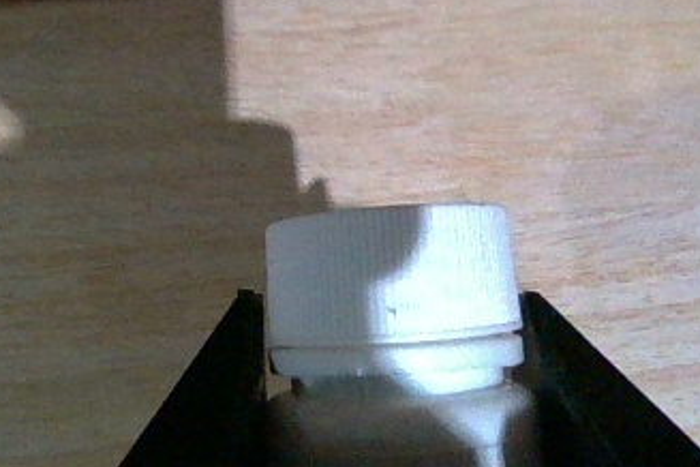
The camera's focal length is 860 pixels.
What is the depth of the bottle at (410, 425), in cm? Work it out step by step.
Actual size ≈ 2.6 cm
Opposite edges: (266, 434), (535, 419)
Size in the image = sqrt((535 - 266)^2 + (434 - 419)^2) = 269 px
Distance from the camera = focal length * actual size / size in the image = 860 * 2.6 / 269 = 8.3 cm
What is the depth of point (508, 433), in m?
0.080
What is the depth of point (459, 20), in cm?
21.6
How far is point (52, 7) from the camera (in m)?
0.211
